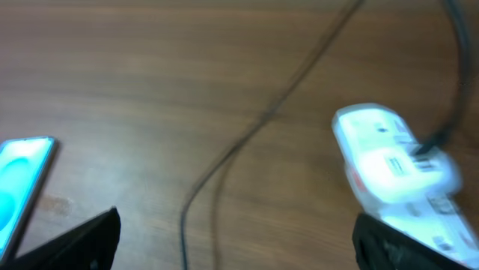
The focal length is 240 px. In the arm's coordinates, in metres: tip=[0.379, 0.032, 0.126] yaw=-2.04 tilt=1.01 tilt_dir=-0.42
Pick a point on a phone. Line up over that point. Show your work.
Phone: pixel (27, 154)
Going straight down, the gripper lands at: (249, 260)
Gap right in the image ~ -0.262 m
Gap up in the image ~ 0.112 m
Image right, in the arm's axes = (cos(yaw), sin(yaw)) = (cos(-2.04), sin(-2.04)) = (-0.452, -0.892)
Image up, in the arm's axes = (-sin(yaw), cos(yaw)) = (0.892, -0.452)
Move = gap right * image right + gap up * image up = -0.262 * (-0.452, -0.892) + 0.112 * (0.892, -0.452) = (0.218, 0.183) m
New position = tip + move = (0.379, 0.032) + (0.218, 0.183) = (0.597, 0.215) m
Distance to move = sqrt(0.218**2 + 0.183**2) = 0.285 m
Lined up before moving (within 0.02 m)? 0.285 >= 0.02, so no
